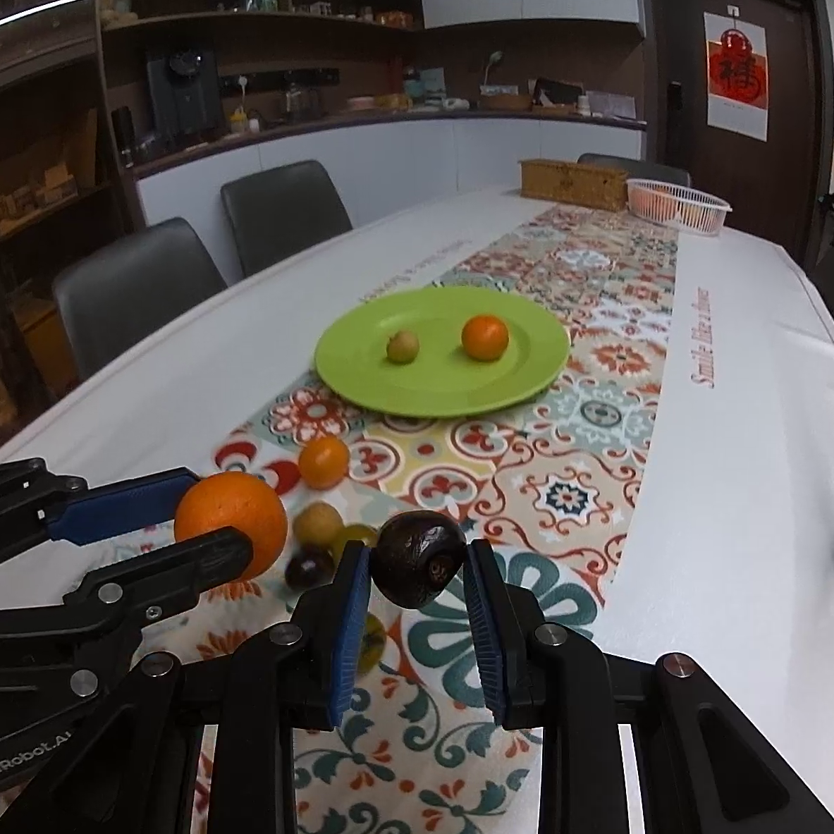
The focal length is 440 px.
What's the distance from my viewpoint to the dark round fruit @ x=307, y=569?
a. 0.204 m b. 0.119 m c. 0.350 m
a
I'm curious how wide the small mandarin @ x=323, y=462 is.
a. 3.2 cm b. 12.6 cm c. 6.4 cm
a
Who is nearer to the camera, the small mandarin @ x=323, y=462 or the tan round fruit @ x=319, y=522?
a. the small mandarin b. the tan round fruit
b
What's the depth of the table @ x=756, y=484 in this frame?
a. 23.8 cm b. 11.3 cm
a
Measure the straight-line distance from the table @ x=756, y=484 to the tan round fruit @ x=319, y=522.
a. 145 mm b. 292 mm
b
